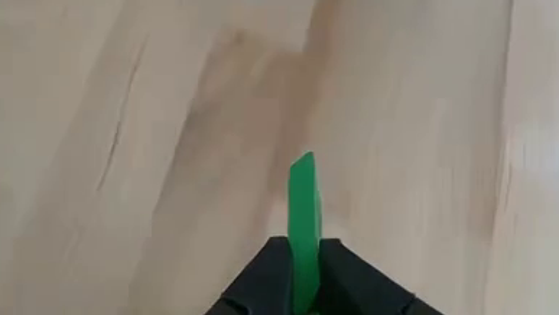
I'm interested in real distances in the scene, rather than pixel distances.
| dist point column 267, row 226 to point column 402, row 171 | 86 millimeters |
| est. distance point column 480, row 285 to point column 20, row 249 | 229 millimeters |
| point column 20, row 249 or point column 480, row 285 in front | Point column 20, row 249 |
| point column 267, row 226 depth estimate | 218 millimeters |
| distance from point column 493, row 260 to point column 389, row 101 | 108 millimeters |
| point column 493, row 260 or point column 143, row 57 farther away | Point column 493, row 260 |
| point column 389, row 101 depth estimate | 268 millimeters |
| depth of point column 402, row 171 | 259 millimeters |
